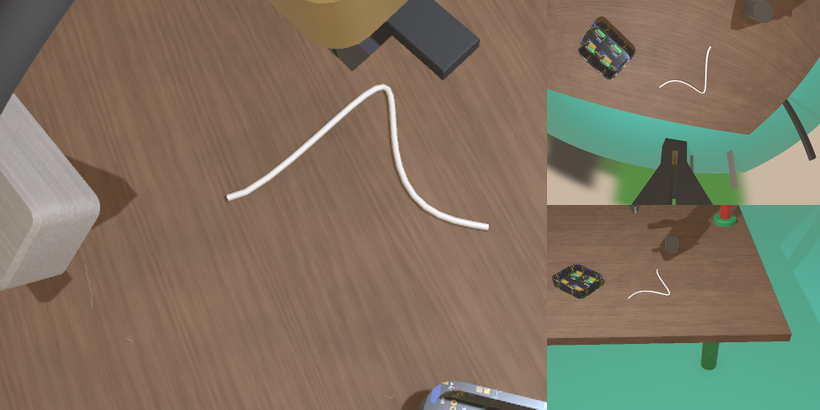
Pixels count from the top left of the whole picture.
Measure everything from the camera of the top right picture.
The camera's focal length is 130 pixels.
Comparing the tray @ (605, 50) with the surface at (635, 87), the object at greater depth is the surface at (635, 87).
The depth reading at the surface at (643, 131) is 218.0 centimetres.
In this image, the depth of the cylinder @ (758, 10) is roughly 15.2 centimetres.
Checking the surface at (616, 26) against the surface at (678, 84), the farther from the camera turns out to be the surface at (678, 84).
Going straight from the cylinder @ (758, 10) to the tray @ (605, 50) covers 33.4 centimetres.
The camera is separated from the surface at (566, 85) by 32.0 centimetres.
